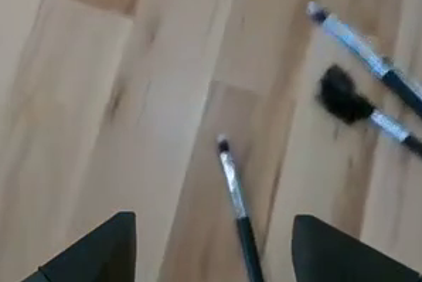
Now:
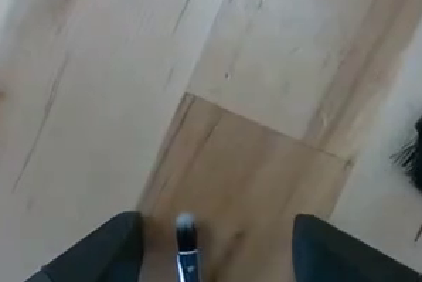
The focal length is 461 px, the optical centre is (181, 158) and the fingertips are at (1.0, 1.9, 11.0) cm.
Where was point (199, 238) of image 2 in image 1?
[230, 145]
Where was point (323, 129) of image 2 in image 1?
[279, 89]
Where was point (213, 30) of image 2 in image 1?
[220, 51]
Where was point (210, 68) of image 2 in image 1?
[221, 68]
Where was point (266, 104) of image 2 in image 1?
[251, 80]
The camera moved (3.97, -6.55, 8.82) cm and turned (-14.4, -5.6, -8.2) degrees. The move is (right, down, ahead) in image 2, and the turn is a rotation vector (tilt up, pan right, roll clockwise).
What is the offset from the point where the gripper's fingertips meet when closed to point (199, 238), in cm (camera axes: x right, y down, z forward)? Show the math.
Same point in image 1: (230, 145)
Lens distortion: small
Without the rotation = (230, 145) rotated by (14.4, 5.6, 8.2) degrees = (289, 36)
Disparity in y = 36 - 238 = -202 px
Pixels from centre = 36 - 158 = -122 px
Depth = (focal length * move down - pixels from centre * move ahead) / disparity = (461 * (-6.55) - (-122) * 8.82) / (-202) = (-3019.55 - (-1076.04)) / (-202) = -1943.51 / (-202) = 9.6 cm
Right of the camera = (x - centre x) * depth / focal length = (199 - 181) * 9.6 / 461 = 0.4 cm
Down from the camera = (y - centre y) * depth / focal length = (238 - 158) * 9.6 / 461 = 1.7 cm
Offset = (right, down, depth) - fingertips = (0.4, 1.7, 9.6) - (1.0, 1.9, 11.0) = (-0.6, -0.2, -1.4) cm
Between the fingers? yes
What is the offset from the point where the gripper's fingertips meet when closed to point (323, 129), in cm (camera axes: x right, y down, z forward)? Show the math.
Same point in image 1: (279, 89)
Lens distortion: small
Without the rotation = (279, 89) rotated by (14.4, 5.6, 8.2) degrees = (355, -20)
Disparity in y = -20 - 129 = -149 px
Pixels from centre = -20 - 158 = -178 px
Depth = (focal length * move down - pixels from centre * move ahead) / disparity = (461 * (-6.55) - (-178) * 8.82) / (-149) = (-3019.55 - (-1569.96)) / (-149) = -1449.59 / (-149) = 9.7 cm
Right of the camera = (x - centre x) * depth / focal length = (323 - 181) * 9.7 / 461 = 3.0 cm
Down from the camera = (y - centre y) * depth / focal length = (129 - 158) * 9.7 / 461 = -0.6 cm
Offset = (right, down, depth) - fingertips = (3.0, -0.6, 9.7) - (1.0, 1.9, 11.0) = (2.0, -2.5, -1.3) cm
Between the fingers? no
